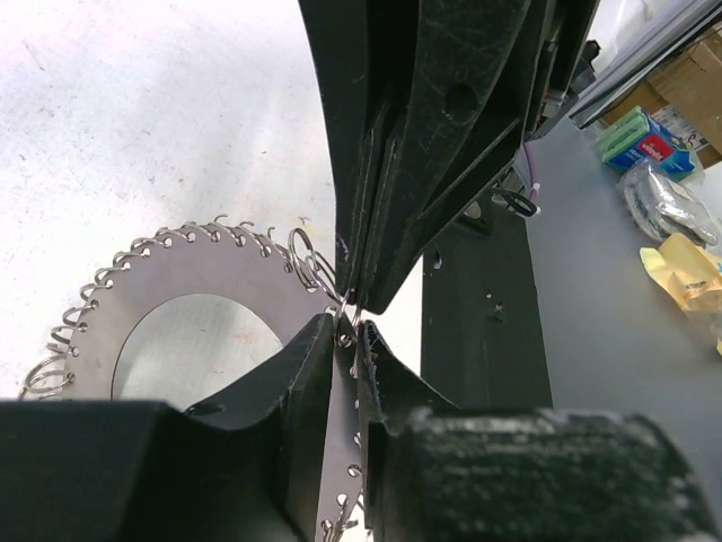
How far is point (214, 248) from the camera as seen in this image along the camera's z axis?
0.590ft

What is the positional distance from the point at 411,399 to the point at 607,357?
0.431 meters

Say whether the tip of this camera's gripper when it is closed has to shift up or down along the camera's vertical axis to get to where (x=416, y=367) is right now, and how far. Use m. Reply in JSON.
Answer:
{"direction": "down", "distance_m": 0.047}

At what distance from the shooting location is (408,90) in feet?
0.386

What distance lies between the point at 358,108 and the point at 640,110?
0.715m

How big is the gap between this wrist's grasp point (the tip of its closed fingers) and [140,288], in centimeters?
10.1

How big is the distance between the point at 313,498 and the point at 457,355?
0.241m

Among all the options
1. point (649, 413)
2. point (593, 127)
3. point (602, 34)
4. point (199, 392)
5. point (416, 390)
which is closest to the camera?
point (416, 390)

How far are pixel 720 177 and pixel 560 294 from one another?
95.2 centimetres

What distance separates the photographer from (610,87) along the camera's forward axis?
0.663 meters

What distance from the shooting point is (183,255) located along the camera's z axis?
0.605 ft

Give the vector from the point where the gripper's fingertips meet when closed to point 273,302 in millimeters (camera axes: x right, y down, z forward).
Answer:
(-29, -7, 28)

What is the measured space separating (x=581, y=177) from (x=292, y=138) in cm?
44.9

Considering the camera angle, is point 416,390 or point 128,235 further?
point 128,235

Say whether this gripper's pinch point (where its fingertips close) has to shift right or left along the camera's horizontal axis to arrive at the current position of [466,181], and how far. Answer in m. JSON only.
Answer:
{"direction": "right", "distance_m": 0.039}

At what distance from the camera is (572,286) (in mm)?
466

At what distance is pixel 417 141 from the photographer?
10.9 centimetres

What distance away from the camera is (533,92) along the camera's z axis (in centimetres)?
12.2

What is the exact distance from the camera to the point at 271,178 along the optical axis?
0.323m

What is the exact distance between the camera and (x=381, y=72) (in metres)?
0.112

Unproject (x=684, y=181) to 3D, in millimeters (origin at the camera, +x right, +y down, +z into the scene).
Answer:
(502, -146, 677)

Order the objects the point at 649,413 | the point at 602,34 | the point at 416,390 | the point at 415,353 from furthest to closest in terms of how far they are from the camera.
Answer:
the point at 649,413 → the point at 602,34 → the point at 415,353 → the point at 416,390

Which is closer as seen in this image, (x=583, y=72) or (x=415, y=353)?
(x=415, y=353)

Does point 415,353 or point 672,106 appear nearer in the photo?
point 415,353

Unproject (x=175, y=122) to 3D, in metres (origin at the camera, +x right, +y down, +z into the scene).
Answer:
(-0.126, -0.105, 0.303)

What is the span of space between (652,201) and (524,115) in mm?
594

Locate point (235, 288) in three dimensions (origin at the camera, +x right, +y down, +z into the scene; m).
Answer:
(-0.051, 0.005, 0.182)
